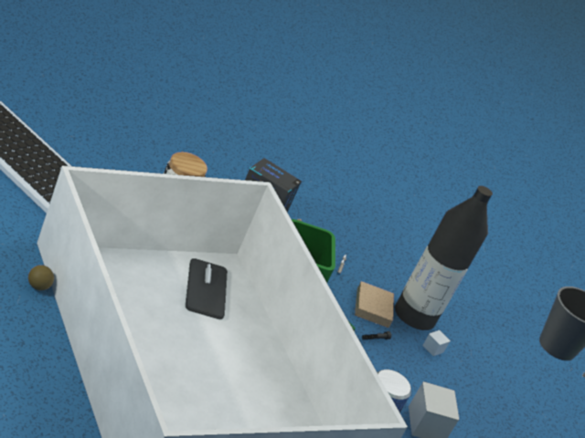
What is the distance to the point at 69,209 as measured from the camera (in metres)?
2.026

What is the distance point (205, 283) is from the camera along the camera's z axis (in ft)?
7.303

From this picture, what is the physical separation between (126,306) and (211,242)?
10.18 inches

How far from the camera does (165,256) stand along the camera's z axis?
2259mm

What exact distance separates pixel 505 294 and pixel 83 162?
3.002ft

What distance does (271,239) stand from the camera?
7.335 feet

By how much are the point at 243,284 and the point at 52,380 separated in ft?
1.590

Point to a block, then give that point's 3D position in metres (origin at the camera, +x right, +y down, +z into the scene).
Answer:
[436, 343], at (0.270, 0.234, 2.315)

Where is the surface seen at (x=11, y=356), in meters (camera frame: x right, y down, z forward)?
(-0.437, 0.214, 1.917)

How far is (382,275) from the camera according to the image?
248.0cm

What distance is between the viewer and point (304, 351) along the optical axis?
2.114 m

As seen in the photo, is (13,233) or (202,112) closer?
(13,233)

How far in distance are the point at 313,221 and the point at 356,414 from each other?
65.7 cm

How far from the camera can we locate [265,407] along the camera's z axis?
2.034 meters

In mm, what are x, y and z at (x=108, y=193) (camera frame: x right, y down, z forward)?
(-319, -44, 2135)

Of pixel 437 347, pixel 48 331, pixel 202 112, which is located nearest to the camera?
pixel 48 331

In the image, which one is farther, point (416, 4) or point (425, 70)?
point (416, 4)

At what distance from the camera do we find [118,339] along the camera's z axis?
5.961 feet
